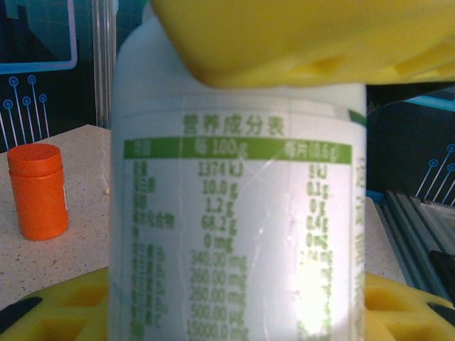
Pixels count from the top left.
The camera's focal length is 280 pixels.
Figure out the length of the small orange cylindrical bottle at (35, 163). In centimeters, please.
11.5 centimeters
Compute the depth of the white plastic bottle at (237, 193) in camera coordinates. In centimeters, please.
4.3 centimeters
